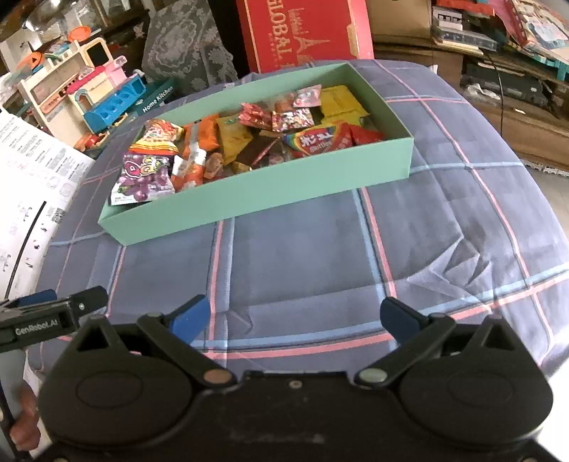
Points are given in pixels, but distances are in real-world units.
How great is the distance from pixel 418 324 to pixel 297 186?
0.662 ft

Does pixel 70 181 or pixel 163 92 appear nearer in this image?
pixel 70 181

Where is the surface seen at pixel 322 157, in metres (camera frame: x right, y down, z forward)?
(0.026, -0.072, 0.238)

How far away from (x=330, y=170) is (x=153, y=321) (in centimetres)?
21.5

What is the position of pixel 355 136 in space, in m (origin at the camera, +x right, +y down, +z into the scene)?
(0.071, -0.113, 0.286)

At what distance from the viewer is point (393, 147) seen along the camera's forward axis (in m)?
0.236

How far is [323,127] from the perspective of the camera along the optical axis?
0.982 ft

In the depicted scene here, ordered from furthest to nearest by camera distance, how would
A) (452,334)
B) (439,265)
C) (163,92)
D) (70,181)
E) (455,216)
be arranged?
(163,92)
(70,181)
(455,216)
(439,265)
(452,334)

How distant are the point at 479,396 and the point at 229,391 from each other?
0.056m

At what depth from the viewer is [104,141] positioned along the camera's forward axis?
0.661 m

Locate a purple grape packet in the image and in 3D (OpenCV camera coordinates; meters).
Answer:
(142,174), at (-0.206, -0.081, 0.309)

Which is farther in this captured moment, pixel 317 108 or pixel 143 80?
pixel 143 80

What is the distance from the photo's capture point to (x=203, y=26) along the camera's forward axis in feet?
2.466

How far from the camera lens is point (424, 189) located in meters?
0.258

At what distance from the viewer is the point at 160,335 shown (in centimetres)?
7.0

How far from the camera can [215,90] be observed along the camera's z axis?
0.520 meters

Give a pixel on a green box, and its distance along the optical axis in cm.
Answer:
(256, 195), 26.8 cm

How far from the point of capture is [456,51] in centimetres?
50.6

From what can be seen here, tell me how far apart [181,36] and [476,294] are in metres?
1.246
